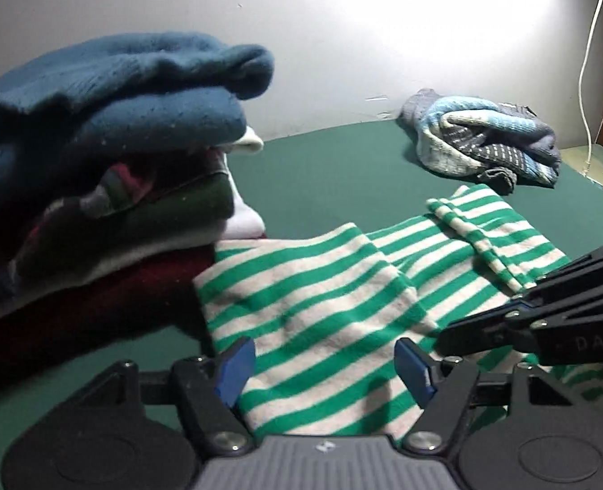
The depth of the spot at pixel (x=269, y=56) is 0.165 metres.
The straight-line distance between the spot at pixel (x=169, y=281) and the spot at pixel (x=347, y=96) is 0.354 metres.
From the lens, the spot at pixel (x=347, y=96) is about 0.422 metres away.
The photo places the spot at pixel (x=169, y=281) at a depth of 0.183 metres.
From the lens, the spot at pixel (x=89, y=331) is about 0.171 metres away.
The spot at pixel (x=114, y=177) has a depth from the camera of 0.132 metres.
